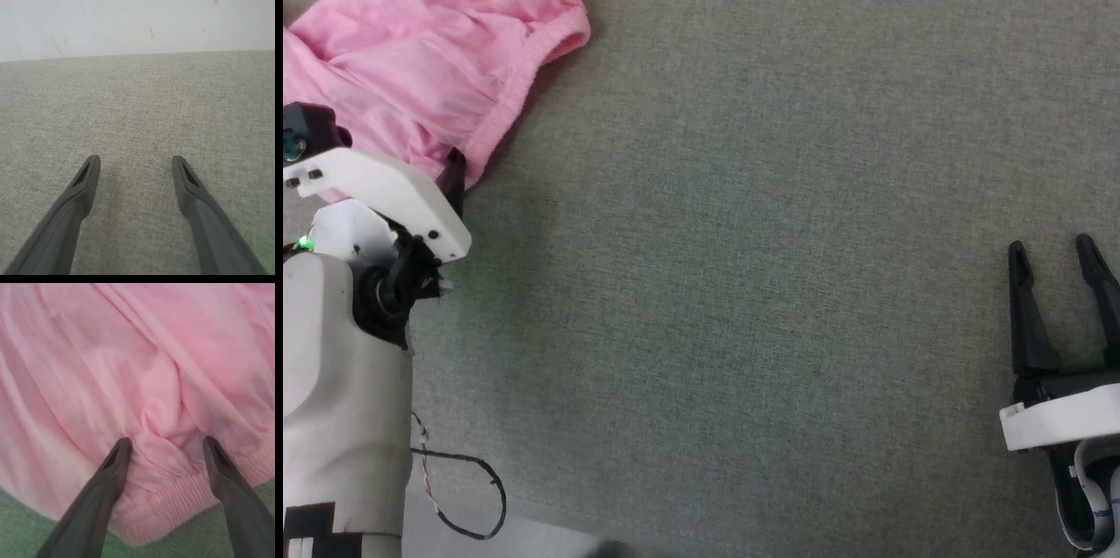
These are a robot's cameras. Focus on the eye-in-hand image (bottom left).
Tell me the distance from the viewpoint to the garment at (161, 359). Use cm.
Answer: 10.3 cm
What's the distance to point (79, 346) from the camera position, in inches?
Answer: 4.5 in
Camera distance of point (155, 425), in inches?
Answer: 3.9 in
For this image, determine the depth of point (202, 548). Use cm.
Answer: 9.6 cm
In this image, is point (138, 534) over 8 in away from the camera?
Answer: nope
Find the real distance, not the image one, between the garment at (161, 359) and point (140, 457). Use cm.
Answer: 5.4 cm
